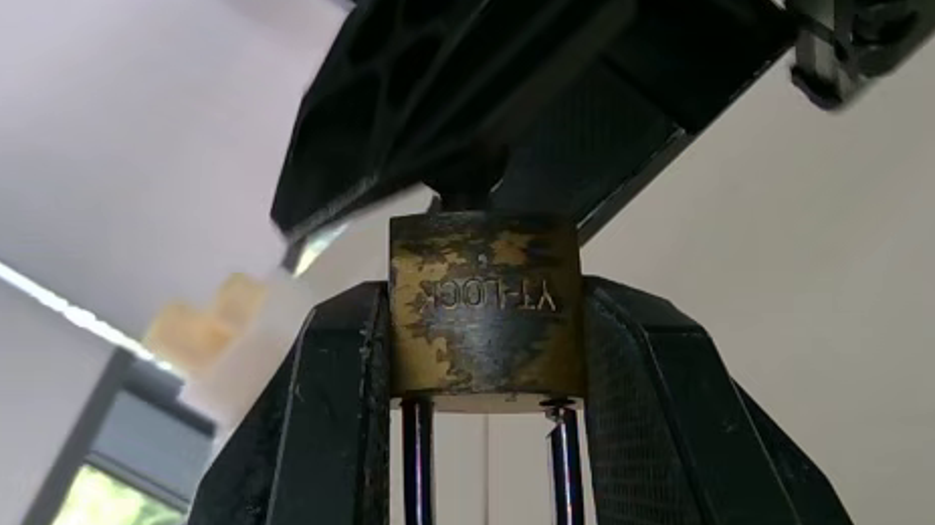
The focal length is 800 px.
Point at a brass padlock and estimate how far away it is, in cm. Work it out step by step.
Pixel: (483, 285)
Opposite edges: (404, 418), (576, 418)
Size in pixels = 576 - 404 = 172 px
Actual size ≈ 2.0 cm
Depth = focal length × actual size / size in pixels = 800 × 2.0 / 172 = 9.3 cm
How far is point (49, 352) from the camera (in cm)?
87.6
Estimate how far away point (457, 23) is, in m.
0.090
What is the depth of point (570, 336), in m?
0.092
